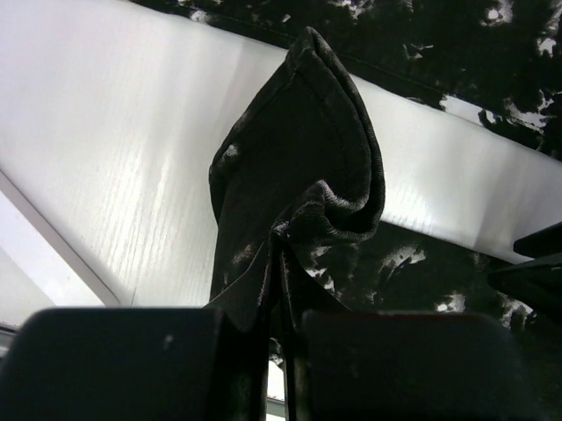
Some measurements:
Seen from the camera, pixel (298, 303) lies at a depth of 8.6 centimeters.
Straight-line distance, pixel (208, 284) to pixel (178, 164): 10.1 centimeters.
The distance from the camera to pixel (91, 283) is 26.9 centimeters.
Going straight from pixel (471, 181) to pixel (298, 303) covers 24.8 centimeters.
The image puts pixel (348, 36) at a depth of 25.7 centimeters.
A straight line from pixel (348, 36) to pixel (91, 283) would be 27.5 centimeters long.
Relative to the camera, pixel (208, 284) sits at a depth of 28.6 centimeters.
